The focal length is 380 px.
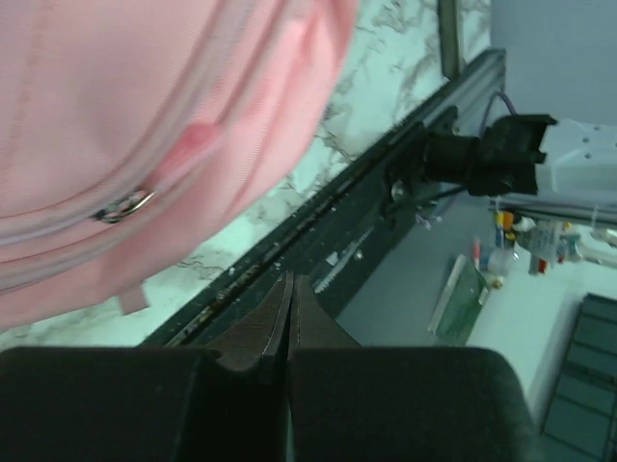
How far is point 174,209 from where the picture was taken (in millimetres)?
160

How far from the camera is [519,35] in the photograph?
61.7 cm

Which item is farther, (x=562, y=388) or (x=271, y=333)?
(x=562, y=388)

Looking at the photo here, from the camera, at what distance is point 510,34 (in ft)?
2.04

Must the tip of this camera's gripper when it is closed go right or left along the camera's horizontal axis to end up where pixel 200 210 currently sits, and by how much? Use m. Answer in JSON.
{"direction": "left", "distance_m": 0.042}

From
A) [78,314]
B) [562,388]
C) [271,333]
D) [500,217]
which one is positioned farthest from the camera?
[562,388]

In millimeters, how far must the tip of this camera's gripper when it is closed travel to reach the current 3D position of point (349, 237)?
276

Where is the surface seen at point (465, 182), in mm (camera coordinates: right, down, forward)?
(188, -65, 462)

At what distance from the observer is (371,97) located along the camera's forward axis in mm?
396

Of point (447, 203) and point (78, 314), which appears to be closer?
point (78, 314)

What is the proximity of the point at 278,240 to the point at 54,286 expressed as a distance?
208 millimetres

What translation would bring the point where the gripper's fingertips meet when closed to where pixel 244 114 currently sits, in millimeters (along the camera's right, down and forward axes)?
(-21, -70, 8)

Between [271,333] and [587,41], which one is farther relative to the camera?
[587,41]

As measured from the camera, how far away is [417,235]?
1.815ft

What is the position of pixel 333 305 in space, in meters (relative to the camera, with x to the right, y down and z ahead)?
(0.024, 0.077, 0.419)

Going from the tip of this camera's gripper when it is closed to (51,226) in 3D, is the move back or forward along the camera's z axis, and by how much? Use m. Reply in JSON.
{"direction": "back", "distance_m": 0.025}

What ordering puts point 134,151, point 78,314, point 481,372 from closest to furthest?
point 481,372 < point 134,151 < point 78,314

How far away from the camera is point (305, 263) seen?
1.225 feet

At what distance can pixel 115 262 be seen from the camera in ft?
0.52

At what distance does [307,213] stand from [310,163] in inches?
1.89

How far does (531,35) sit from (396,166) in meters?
0.39

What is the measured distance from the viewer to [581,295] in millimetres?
2385

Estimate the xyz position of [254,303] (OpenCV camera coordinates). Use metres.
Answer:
(-0.050, 0.060, 0.331)

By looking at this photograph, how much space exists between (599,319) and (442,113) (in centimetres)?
235.0

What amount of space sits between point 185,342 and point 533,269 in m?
1.39

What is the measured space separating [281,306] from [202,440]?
68 millimetres

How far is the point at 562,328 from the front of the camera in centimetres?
226.0
